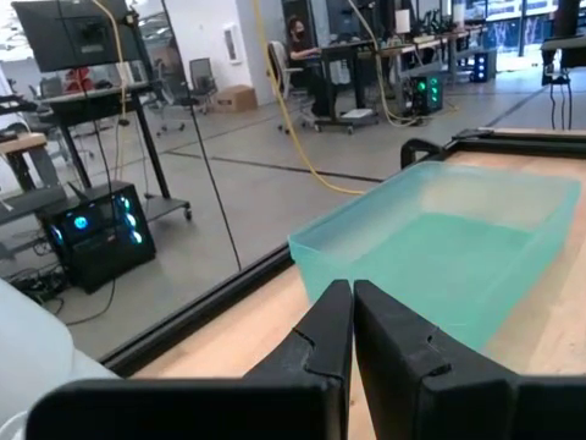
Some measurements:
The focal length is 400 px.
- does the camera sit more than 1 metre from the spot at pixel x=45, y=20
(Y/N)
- Y
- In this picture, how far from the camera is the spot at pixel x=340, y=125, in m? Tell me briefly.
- The estimated depth of the spot at pixel x=340, y=125 from the camera is 4.60 metres.
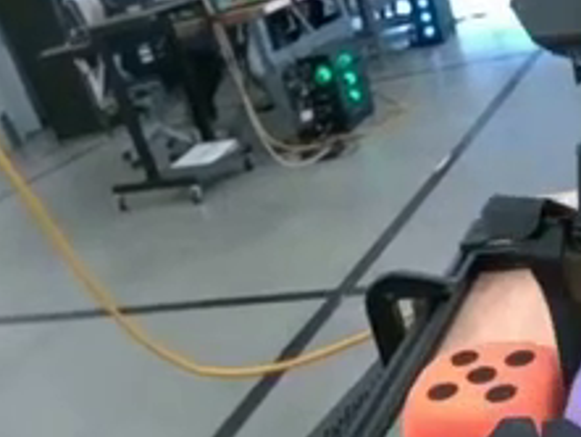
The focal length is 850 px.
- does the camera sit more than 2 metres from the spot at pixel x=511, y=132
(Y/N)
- Y
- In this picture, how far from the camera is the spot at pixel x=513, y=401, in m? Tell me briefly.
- The estimated depth of the spot at pixel x=513, y=401 from the camera is 0.39 metres.
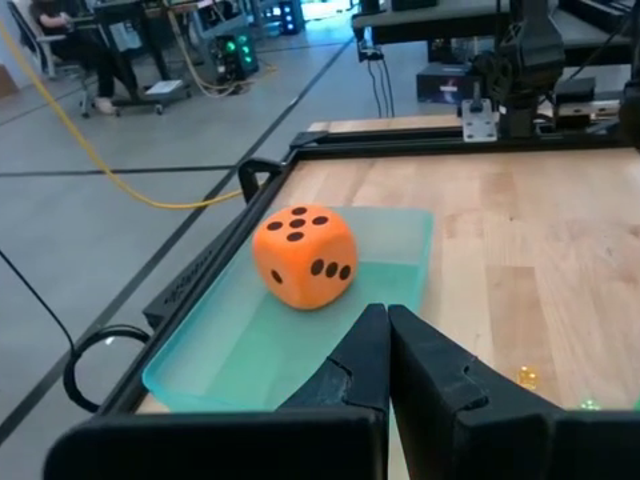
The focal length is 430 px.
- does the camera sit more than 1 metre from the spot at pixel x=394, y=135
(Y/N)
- N
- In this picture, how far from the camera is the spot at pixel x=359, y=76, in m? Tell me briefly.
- The estimated depth of the spot at pixel x=359, y=76 from the camera is 4.06 metres.
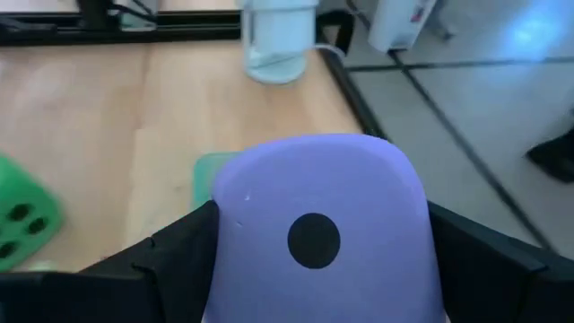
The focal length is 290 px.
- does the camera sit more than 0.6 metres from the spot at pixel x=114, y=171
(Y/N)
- N
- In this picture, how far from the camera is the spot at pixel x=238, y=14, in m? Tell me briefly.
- The estimated depth of the spot at pixel x=238, y=14 from the camera is 0.51 metres.
